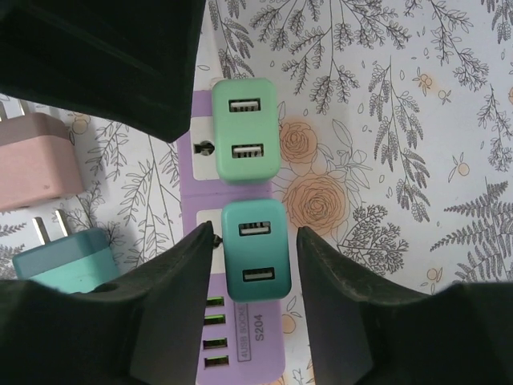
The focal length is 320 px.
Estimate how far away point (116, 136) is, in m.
0.193
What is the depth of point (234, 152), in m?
0.124
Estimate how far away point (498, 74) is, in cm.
21.5
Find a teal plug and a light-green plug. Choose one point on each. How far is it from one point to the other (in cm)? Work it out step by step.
Teal plug: pixel (253, 250), depth ≈ 12.3 cm
Light-green plug: pixel (244, 128), depth ≈ 12.3 cm
Offset in the image plane ≈ 4.8 cm
Depth offset = 12.3 - 12.3 = 0.0 cm
Distance = √(offset in the image plane² + depth offset²) = √(4.8² + 0.0²) = 4.8 cm
